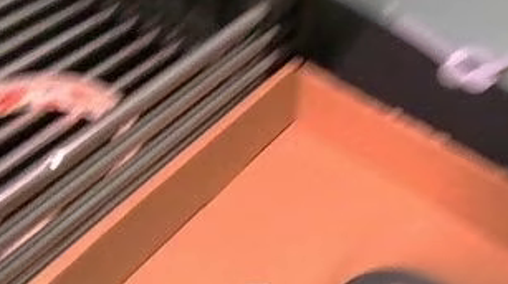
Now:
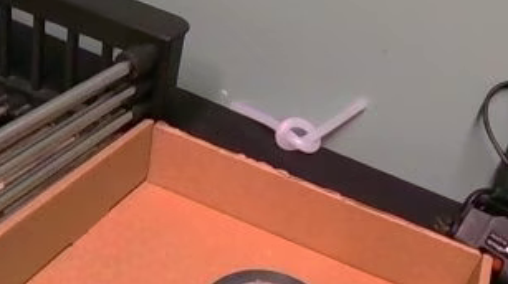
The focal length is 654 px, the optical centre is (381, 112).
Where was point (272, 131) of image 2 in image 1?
[435, 65]
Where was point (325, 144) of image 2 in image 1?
[501, 81]
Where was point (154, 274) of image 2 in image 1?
[289, 247]
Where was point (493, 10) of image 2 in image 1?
out of view
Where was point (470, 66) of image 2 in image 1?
out of view
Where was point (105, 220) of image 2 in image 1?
[244, 174]
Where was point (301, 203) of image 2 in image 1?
[459, 177]
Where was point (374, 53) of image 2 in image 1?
out of view
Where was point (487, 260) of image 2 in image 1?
out of view
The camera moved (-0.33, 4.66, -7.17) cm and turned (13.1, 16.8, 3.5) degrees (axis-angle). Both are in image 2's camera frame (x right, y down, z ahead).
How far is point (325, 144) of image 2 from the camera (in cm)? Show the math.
Match in image 1: (501, 81)
Lens distortion: small
Corrected for the turn = (501, 81) rotated by (-13.1, -16.8, -3.5) degrees = (310, 231)
Parallax in y = 231 - 144 = 87 px
Pixels from centre = 231 - 112 = 119 px
Depth = (focal length * move down - pixels from centre * move ahead) / parallax = (654 * 4.66 - 119 * (-7.17)) / 87 = (3047.64 - (-853.23)) / 87 = 3900.87 / 87 = 44.8 cm
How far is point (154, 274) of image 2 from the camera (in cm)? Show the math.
Match in image 1: (289, 247)
Lens distortion: small
Corrected for the turn = (289, 247) rotated by (-13.1, -16.8, -3.5) degrees = (76, 449)
Parallax in y = 449 - 274 = 175 px
Pixels from centre = 449 - 112 = 337 px
Depth = (focal length * move down - pixels from centre * move ahead) / parallax = (654 * 4.66 - 337 * (-7.17)) / 175 = (3047.64 - (-2416.29)) / 175 = 5463.93 / 175 = 31.2 cm
